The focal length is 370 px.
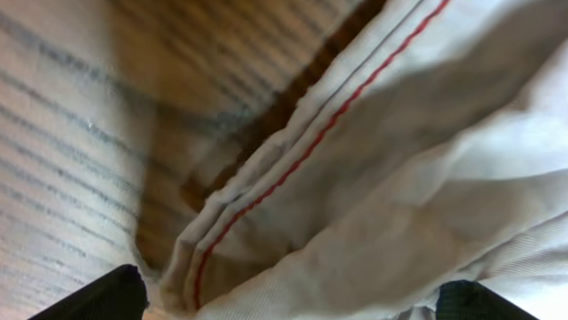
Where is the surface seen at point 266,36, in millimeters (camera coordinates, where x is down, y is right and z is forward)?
(-21, -3, 63)

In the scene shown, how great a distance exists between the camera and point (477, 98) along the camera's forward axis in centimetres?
6.8

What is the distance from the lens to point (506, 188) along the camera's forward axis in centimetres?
7.9

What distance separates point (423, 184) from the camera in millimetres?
77

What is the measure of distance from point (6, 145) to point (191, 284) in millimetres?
51

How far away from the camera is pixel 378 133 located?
0.073 m

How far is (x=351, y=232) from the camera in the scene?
8.1 cm

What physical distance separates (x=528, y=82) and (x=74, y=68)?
82 millimetres

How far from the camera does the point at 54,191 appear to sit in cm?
8.5

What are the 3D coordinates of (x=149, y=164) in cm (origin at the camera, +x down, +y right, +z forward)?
(0.1, -2.9, 8.0)

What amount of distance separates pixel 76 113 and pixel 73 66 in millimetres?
10

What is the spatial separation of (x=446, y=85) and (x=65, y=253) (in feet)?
0.327

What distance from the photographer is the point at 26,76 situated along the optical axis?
0.069 meters

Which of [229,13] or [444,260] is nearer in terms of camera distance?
[229,13]

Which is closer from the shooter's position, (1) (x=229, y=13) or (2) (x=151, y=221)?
(1) (x=229, y=13)

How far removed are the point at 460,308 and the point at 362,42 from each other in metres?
0.063

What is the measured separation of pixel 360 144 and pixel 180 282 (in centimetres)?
5.8

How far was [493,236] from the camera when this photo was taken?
3.24 inches

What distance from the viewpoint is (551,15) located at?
0.194 feet

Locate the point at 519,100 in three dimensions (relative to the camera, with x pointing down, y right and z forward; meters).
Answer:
(-0.011, 0.043, 0.066)
